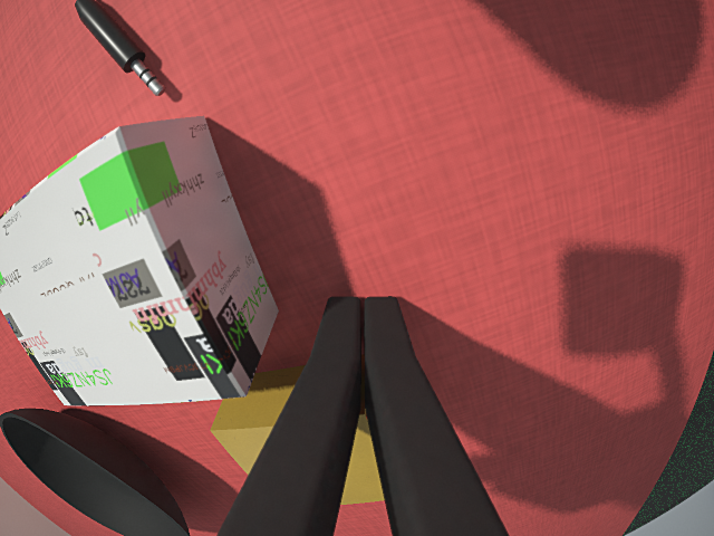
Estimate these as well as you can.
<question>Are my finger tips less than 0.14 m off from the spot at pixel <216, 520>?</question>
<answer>No.</answer>
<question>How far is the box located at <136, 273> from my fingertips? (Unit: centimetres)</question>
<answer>6.7 cm.</answer>
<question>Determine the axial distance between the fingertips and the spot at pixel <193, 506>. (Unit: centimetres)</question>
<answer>0.5 cm.</answer>
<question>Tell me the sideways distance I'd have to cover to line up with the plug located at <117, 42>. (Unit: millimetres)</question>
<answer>Left: 67 mm.</answer>
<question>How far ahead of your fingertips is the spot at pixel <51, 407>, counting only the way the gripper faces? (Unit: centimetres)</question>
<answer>0.5 cm.</answer>
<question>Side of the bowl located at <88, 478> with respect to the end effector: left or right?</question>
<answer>Left.</answer>
